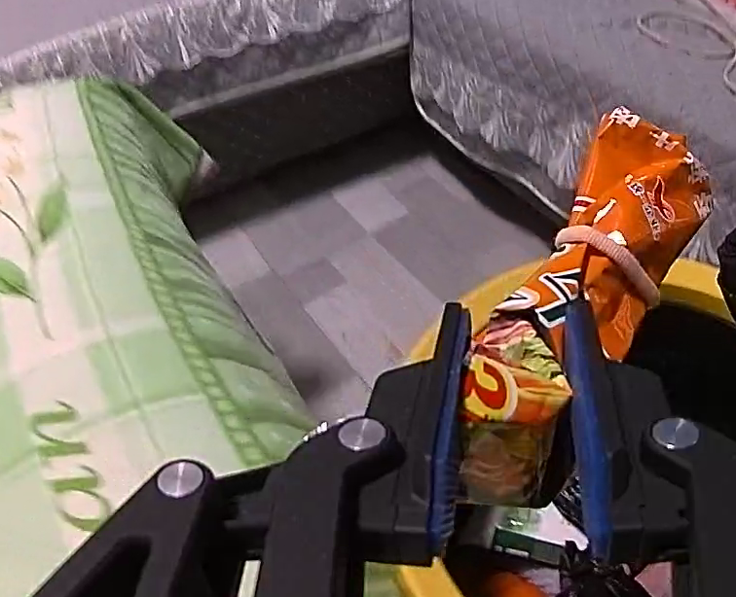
Is the distance from the camera to the spot at x=717, y=158 greater than the distance to the spot at x=125, y=155?
Answer: yes
Kindly provide the distance between the spot at x=197, y=226 and the spot at x=405, y=345.
Answer: Just about 500 millimeters.
Camera-to-spot at x=388, y=148 range?
Answer: I'd estimate 1326 millimeters.
depth of the spot at x=620, y=296
Answer: Around 139 millimeters.
Which is further off, the spot at x=197, y=226 or the spot at x=208, y=81?
Answer: The farther one is the spot at x=197, y=226.
what is distance of the spot at x=405, y=345 to the camera
Answer: Close to 973 millimeters.
